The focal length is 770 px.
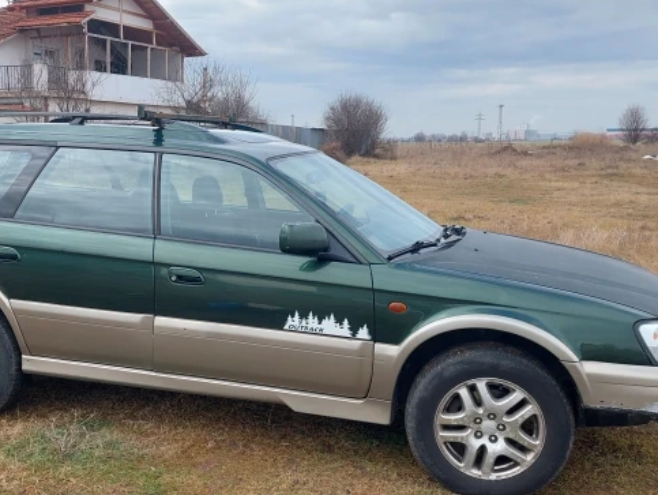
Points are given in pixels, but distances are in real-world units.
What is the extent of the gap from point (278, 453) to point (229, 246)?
111 cm

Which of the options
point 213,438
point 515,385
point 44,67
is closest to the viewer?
point 515,385

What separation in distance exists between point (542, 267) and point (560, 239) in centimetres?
746

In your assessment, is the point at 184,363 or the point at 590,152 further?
the point at 590,152

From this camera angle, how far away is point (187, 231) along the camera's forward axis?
3.89 meters

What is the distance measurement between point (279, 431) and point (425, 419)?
1021mm

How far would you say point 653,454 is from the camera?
421cm

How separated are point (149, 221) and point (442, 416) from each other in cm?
176

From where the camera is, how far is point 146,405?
4.49 metres

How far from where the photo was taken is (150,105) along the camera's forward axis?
27906mm

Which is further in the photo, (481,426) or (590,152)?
(590,152)

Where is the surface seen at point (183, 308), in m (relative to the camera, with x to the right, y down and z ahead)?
(-0.73, 0.31, 3.79)

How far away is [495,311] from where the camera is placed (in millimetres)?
3496

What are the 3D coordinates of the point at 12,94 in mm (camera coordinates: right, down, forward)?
(-10068, -4863, 23890)

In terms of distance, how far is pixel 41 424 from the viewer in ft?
13.5

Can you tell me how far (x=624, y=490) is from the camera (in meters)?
3.78

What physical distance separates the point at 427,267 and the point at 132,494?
172 cm

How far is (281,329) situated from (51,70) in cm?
2063

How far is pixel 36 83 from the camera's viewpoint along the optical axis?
23330 millimetres

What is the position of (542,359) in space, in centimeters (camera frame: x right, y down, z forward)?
(97, 51, 356)

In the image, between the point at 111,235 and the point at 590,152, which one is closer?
the point at 111,235

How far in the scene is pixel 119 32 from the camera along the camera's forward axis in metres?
29.3

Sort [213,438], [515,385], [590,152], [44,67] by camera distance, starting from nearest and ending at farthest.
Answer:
[515,385] < [213,438] < [44,67] < [590,152]
